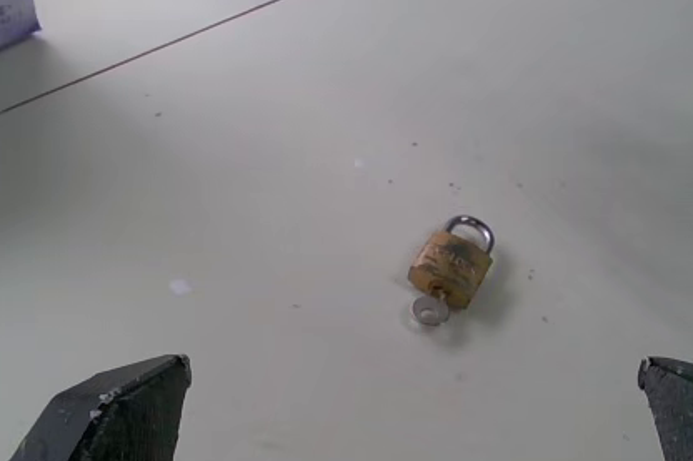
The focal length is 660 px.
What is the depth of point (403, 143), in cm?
28.7
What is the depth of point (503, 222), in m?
0.269
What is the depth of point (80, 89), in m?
0.270
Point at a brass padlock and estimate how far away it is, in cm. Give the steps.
Position in the image: (448, 270)
Endpoints: (418, 253), (477, 287)
Span in the image = √((477 − 418)² + (287 − 253)²) = 68 px
True span ≈ 2.4 cm
Depth = focal length × true span ÷ span in the image = 660 × 2.4 ÷ 68 = 23.3 cm
